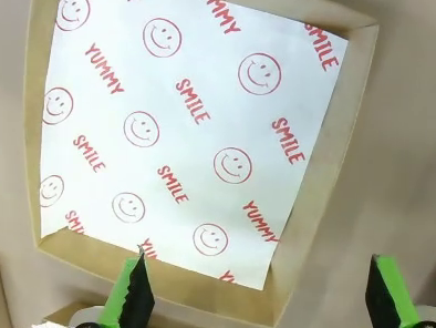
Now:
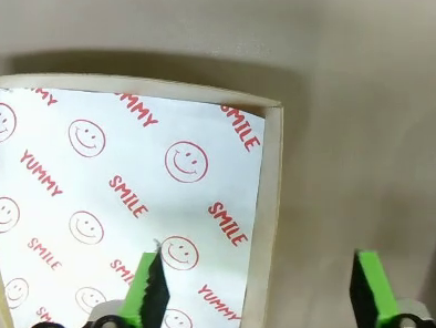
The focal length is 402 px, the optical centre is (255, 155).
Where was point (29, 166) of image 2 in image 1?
[93, 60]
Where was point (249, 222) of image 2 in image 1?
[310, 141]
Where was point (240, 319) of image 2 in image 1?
[278, 242]
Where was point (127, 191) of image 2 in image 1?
[193, 95]
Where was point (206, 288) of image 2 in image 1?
[252, 205]
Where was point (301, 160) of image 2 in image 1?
[367, 90]
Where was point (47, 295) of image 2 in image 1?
[82, 197]
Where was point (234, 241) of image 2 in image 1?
[290, 158]
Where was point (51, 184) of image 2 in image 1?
[113, 81]
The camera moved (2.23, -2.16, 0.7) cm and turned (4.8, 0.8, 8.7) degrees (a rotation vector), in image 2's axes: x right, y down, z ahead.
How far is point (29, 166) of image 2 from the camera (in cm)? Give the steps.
Same point in image 1: (93, 60)
Lens distortion: too large to triangulate
Depth: about 16.2 cm
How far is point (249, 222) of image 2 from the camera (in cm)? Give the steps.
Same point in image 1: (310, 141)
Lens distortion: small
Without the rotation = (310, 141) rotated by (-4.8, -0.8, -8.7) degrees = (304, 167)
Disparity in x = 304 - 249 = 55 px
Pixels from centre = 304 - 255 = 49 px
Depth = (focal length * move right - pixels from centre * move ahead) / disparity = (402 * 2.23 - 49 * 0.7) / 55 = (896.46 - 34.3) / 55 = 862.16 / 55 = 15.7 cm
